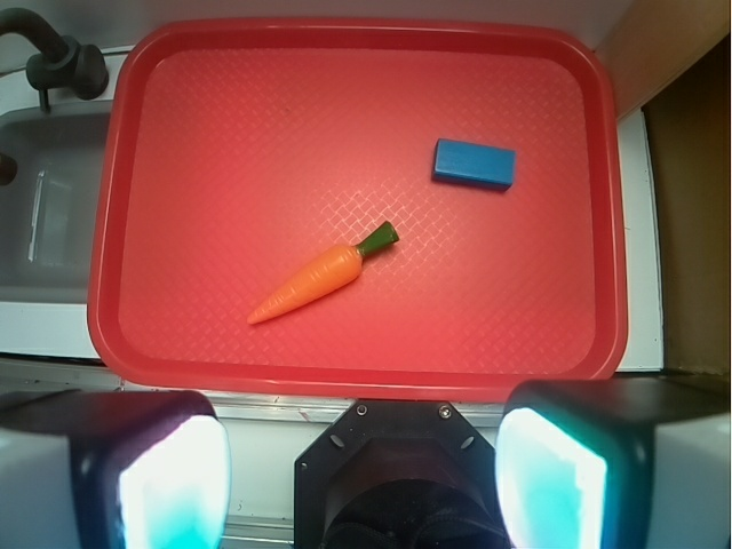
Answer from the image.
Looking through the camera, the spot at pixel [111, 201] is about 11 in away.
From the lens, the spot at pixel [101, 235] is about 11 in away.
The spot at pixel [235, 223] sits 12 in from the camera.
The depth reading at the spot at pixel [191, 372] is 11 in.
